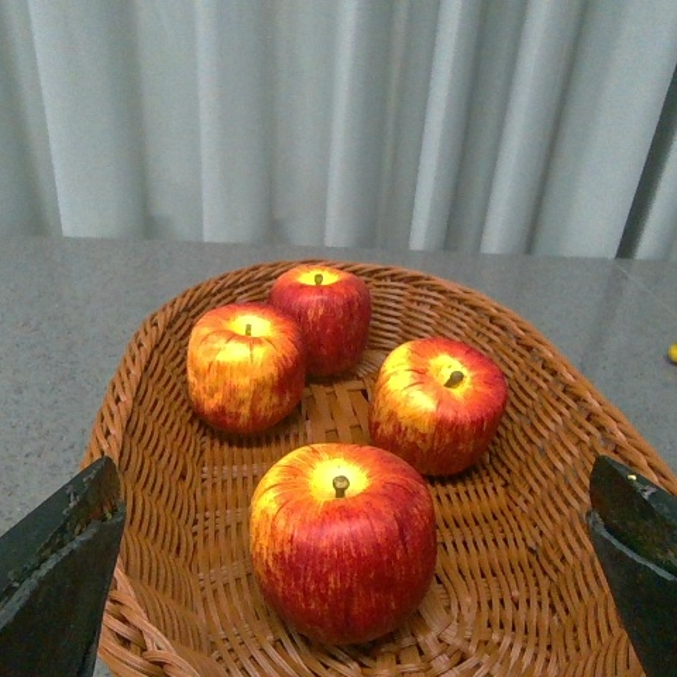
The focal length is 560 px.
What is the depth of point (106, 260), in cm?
59.9
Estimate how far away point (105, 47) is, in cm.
57.3
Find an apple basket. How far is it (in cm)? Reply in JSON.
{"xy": [518, 602], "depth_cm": 23.6}
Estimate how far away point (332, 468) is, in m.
0.22
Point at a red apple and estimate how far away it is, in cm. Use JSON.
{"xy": [327, 299], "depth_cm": 34.3}
